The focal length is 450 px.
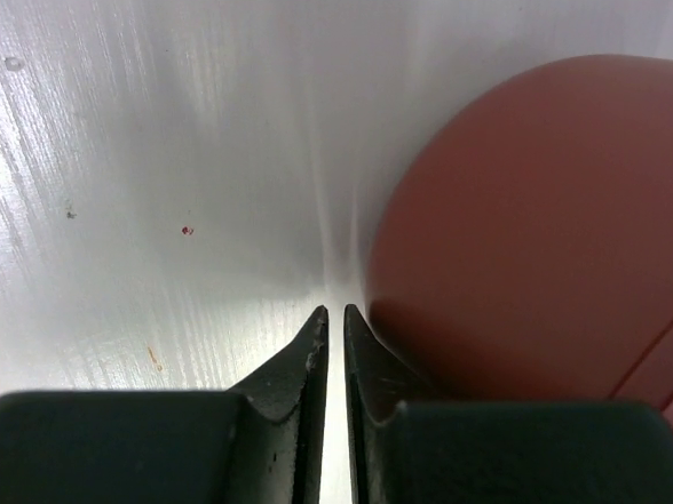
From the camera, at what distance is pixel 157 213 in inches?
4.73

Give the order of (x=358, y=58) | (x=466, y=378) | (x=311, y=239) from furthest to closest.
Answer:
(x=311, y=239) → (x=358, y=58) → (x=466, y=378)

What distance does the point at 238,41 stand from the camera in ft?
0.356

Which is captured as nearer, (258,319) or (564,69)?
(564,69)

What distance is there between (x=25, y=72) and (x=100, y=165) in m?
0.024

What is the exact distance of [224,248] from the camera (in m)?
0.134

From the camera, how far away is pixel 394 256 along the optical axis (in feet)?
0.415

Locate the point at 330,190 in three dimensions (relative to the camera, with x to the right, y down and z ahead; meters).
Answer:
(-0.002, -0.019, 0.139)

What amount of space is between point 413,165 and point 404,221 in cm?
2.0

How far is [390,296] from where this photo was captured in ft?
0.413

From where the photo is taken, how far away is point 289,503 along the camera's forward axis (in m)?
0.064

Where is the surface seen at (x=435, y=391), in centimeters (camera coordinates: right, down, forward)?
(1.7, 2.4, 7.7)

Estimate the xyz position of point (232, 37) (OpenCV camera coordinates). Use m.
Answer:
(-0.025, -0.051, 0.108)

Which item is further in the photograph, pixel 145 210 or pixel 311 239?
pixel 311 239

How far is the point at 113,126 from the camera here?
0.348ft

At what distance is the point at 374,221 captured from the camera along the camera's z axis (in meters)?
0.151

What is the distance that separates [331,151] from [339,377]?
0.309 feet

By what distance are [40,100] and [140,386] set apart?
0.296 feet

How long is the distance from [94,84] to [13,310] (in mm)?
63

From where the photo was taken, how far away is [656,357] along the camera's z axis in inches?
2.93

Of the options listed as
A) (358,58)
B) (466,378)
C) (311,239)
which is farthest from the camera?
(311,239)

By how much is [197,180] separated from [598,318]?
99mm
